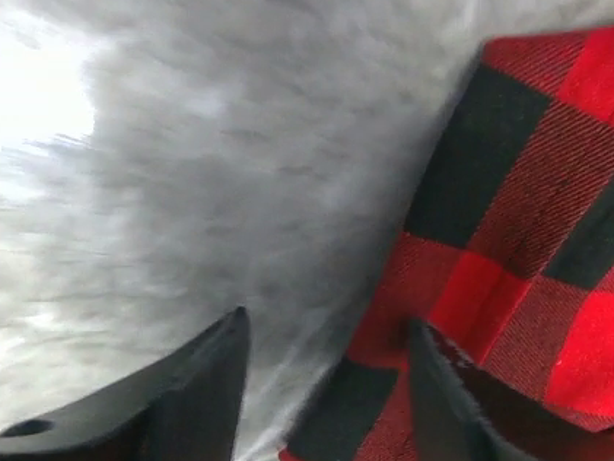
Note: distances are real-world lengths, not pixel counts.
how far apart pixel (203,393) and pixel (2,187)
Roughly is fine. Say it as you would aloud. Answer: sixty-six millimetres
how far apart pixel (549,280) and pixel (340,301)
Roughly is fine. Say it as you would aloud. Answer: fifty-six millimetres
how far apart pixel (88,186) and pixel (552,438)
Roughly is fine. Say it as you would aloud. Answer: one hundred eight millimetres
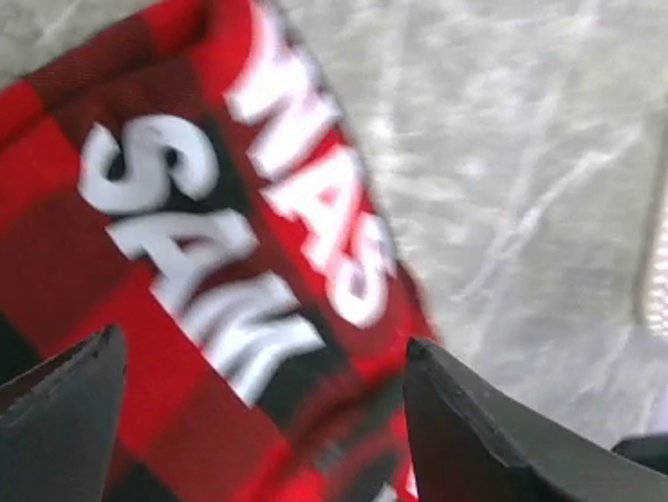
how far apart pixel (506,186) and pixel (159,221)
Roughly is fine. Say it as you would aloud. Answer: two hundred forty-two millimetres
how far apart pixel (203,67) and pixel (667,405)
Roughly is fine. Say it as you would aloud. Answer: six hundred eighty-one millimetres
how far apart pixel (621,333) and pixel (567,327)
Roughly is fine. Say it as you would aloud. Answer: one hundred eight millimetres
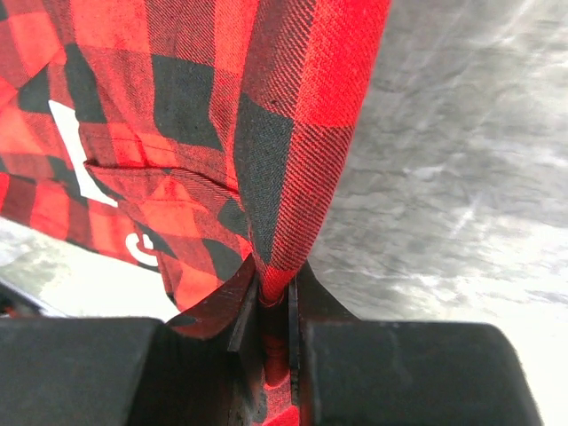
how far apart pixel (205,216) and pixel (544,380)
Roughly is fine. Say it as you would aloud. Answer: two hundred twenty millimetres
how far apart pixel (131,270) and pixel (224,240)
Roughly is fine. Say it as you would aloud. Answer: one hundred fifty-nine millimetres
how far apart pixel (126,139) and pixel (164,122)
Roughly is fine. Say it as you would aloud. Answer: thirty-eight millimetres
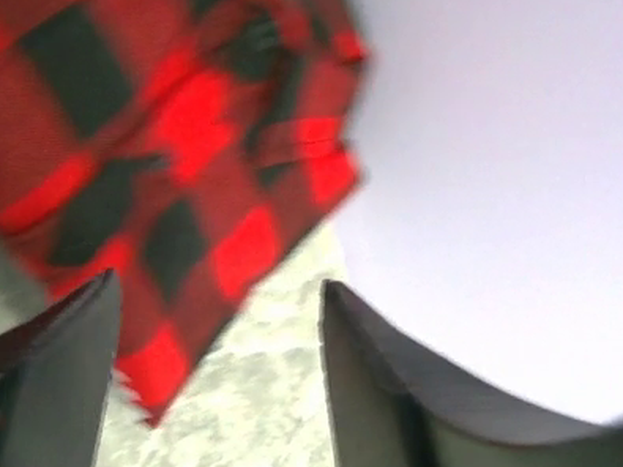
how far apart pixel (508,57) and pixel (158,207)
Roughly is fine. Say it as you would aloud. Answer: two hundred sixteen millimetres
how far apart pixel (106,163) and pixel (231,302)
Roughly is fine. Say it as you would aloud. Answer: one hundred eleven millimetres
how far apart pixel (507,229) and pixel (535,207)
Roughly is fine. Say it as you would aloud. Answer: twenty-six millimetres
